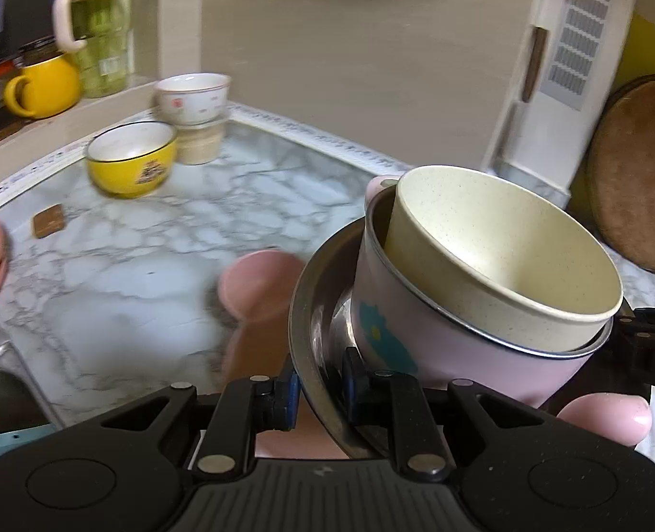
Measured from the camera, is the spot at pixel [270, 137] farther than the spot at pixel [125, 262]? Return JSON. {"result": true}
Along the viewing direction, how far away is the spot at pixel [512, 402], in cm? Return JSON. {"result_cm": 8.0}
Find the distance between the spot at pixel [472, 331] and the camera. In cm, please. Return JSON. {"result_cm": 10.3}
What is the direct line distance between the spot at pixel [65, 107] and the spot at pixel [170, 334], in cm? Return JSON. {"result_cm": 36.8}
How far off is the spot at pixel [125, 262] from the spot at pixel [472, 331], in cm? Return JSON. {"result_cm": 36.2}
